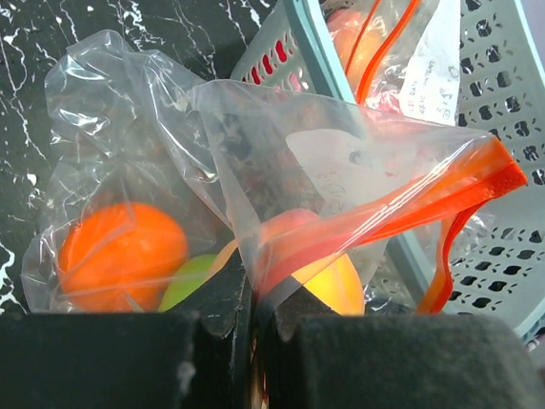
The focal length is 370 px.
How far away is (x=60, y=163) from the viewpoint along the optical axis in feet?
0.92

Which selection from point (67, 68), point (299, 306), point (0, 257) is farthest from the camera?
point (67, 68)

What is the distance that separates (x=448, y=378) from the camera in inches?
1.21

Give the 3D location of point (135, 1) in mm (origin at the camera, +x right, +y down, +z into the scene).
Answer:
(-118, -175, 314)

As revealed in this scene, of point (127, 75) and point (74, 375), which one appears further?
point (127, 75)

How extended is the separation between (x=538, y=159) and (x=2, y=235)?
42.7 cm

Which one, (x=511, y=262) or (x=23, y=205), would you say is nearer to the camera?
(x=23, y=205)

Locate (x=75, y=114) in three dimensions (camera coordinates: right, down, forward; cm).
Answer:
(-15.6, -7.1, 28.9)

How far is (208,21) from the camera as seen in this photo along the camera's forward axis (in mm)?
344

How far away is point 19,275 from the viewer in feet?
0.87

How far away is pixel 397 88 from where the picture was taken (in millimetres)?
314

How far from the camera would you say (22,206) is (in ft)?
0.88

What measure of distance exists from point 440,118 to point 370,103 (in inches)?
2.81

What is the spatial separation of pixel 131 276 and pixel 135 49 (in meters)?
0.20

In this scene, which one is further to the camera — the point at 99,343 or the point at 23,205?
the point at 23,205

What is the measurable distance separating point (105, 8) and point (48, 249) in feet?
0.66

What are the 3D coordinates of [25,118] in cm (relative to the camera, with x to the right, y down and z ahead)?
(-18.5, -6.4, 27.1)

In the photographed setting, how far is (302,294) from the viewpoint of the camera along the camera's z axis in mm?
92

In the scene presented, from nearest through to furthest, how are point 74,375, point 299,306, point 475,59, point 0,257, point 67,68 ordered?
point 74,375
point 299,306
point 0,257
point 67,68
point 475,59

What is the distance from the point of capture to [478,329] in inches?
1.32

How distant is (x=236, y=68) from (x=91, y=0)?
130 millimetres

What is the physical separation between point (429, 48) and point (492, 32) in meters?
0.05

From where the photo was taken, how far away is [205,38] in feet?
1.12
